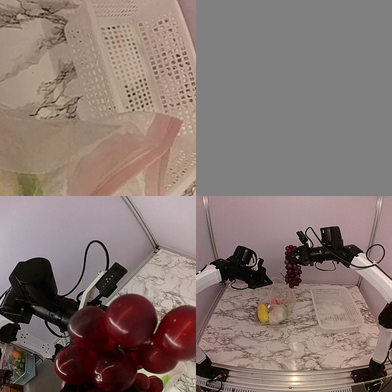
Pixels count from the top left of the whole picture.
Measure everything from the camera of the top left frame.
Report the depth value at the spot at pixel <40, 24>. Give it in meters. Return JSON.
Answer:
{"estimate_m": 0.435}
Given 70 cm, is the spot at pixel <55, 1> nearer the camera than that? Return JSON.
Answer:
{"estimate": true}
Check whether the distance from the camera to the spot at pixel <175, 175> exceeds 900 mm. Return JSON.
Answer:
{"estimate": false}
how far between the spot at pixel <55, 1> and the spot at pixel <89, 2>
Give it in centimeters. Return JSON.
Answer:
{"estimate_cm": 11.9}
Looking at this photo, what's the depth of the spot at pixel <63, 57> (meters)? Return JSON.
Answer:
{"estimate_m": 0.458}
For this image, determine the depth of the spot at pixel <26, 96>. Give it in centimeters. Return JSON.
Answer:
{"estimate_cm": 39.8}
